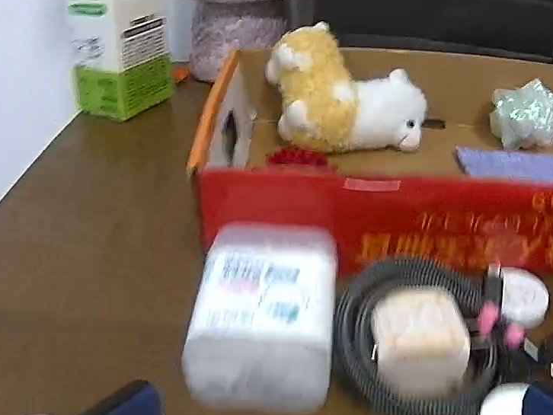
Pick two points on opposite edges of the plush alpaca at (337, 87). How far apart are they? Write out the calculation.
Real size ~ 10.8 cm
Opposite edges: (279, 89), (415, 85)
Size in the image = sqrt((415 - 279)**2 + (89 - 85)**2) = 136 px
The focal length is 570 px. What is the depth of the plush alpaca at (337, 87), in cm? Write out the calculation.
Distance = focal length * real size / size in the image = 570 * 10.8 / 136 = 45.3 cm
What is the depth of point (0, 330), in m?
0.272
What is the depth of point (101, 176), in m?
0.409
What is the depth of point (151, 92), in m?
0.507
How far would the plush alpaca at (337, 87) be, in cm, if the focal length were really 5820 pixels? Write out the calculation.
Distance = focal length * real size / size in the image = 5820 * 10.8 / 136 = 462.2 cm
